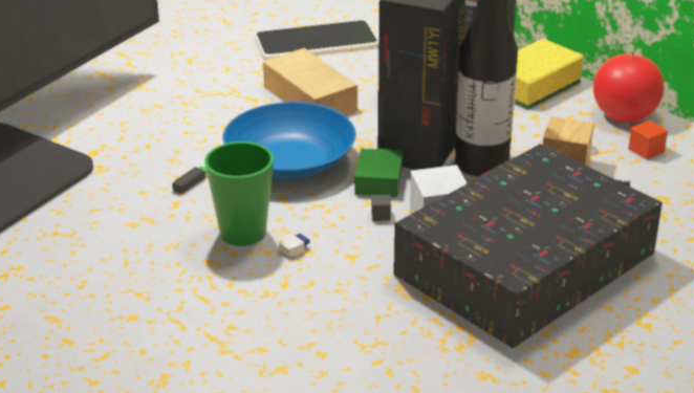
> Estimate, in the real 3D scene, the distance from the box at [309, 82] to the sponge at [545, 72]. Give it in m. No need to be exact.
0.3 m
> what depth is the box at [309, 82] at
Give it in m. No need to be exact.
1.5 m
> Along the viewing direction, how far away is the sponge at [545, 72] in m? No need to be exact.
1.5 m
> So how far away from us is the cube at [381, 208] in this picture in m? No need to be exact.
1.3 m
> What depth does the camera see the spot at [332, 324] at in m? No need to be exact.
1.2 m
